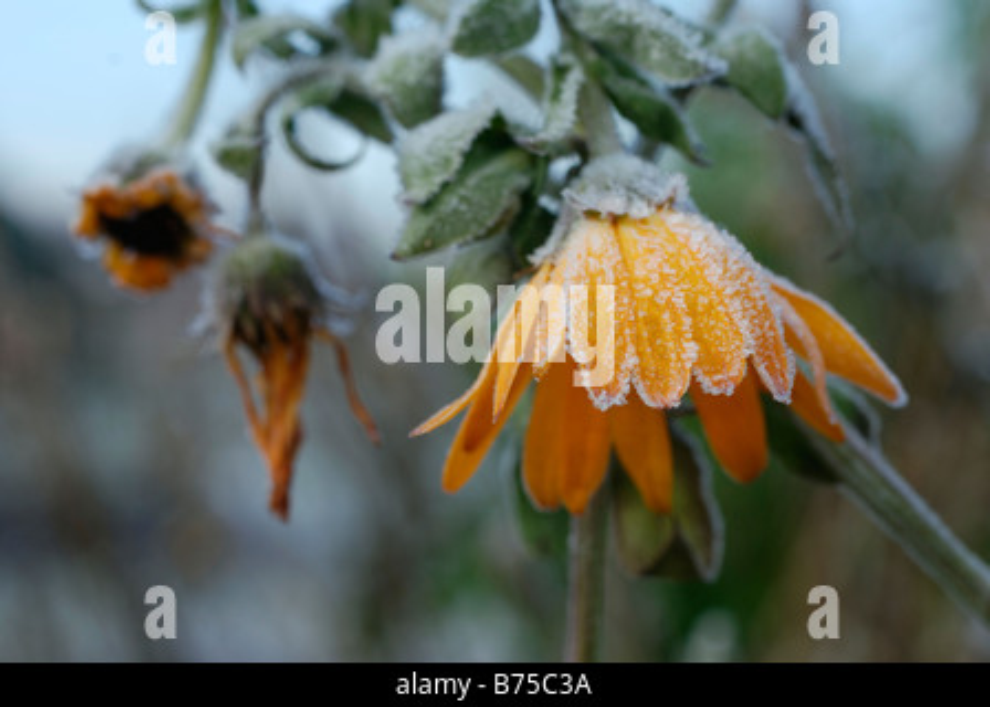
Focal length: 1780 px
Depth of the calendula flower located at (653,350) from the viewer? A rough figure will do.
7 in
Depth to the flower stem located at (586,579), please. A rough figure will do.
8 in
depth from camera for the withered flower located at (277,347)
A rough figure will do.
9 in
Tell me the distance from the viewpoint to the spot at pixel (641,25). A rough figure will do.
8 in
